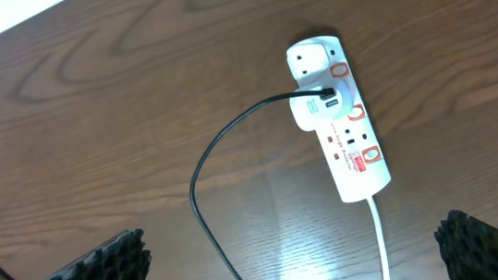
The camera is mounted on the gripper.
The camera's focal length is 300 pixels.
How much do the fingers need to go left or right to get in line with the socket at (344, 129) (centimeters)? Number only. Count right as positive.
7.5

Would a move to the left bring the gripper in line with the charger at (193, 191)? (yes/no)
yes

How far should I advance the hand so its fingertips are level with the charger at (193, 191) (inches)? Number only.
11.2

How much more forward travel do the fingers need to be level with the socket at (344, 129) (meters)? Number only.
0.262

